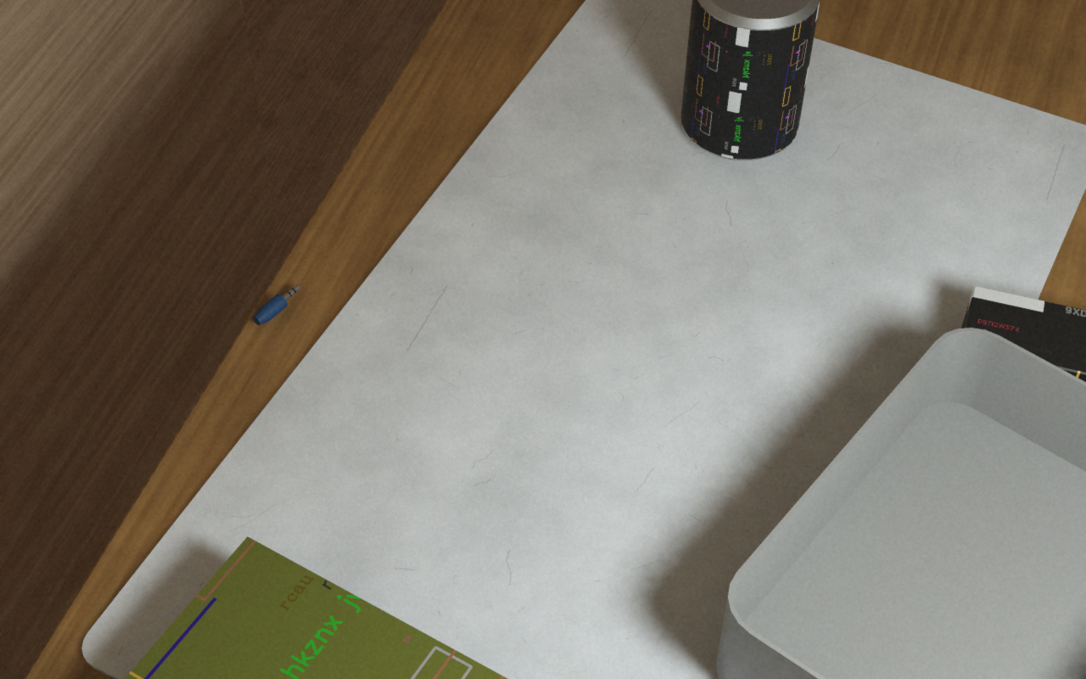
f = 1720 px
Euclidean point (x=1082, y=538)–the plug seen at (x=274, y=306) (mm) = 453
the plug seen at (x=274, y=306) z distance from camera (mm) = 971
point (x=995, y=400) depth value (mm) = 919
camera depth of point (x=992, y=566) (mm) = 868
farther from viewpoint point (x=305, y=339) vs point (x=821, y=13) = point (x=821, y=13)
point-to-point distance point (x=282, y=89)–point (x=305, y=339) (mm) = 1383
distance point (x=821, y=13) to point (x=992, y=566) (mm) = 447
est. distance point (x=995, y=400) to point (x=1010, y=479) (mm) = 44
